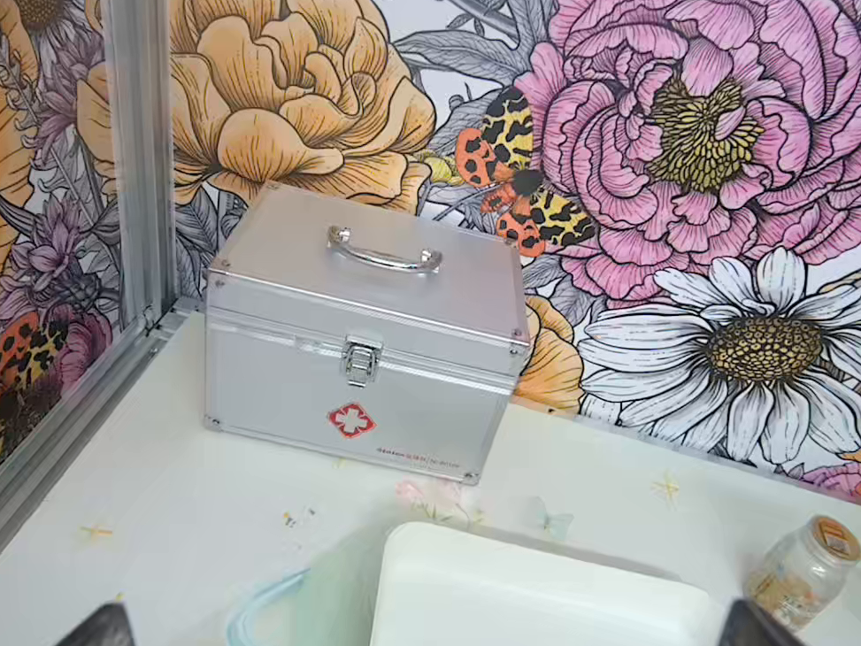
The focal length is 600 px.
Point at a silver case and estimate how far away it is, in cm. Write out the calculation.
Location: (295, 303)
Opposite edges: (206, 297), (521, 368)
Apparent size = sqrt((521 - 206)^2 + (368 - 297)^2) = 323 px
Physical size ≈ 24.9 cm
Distance from the camera = focal length * physical size / apparent size = 600 * 24.9 / 323 = 46.3 cm
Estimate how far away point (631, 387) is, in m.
0.653
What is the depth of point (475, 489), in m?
0.546
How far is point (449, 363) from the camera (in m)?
0.473
